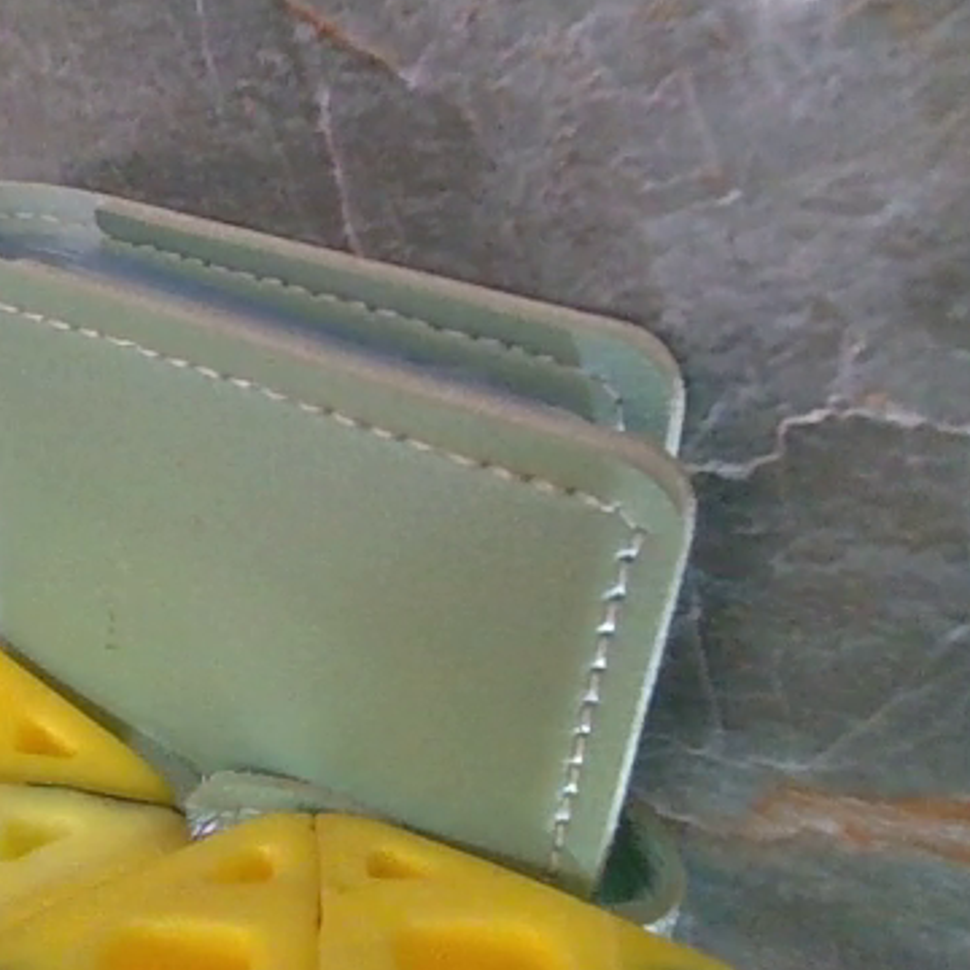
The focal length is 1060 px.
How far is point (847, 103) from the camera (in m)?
0.061
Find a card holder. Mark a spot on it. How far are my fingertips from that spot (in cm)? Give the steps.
Where the fingertips would meet: pixel (335, 861), depth ≈ 9.3 cm
Card holder: pixel (335, 515), depth ≈ 7.7 cm
Ahead = object depth - fingertip depth = 7.7 - 9.3 = -1.6 cm
Right of the fingertips ≈ 0.0 cm
Down from the fingertips ≈ -3.1 cm
Distance = √(ahead² + right² + down²) = √((-1.6)² + 0.0² + (-3.1)²) = 3.5 cm
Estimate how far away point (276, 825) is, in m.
0.085
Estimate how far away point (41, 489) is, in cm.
9.5
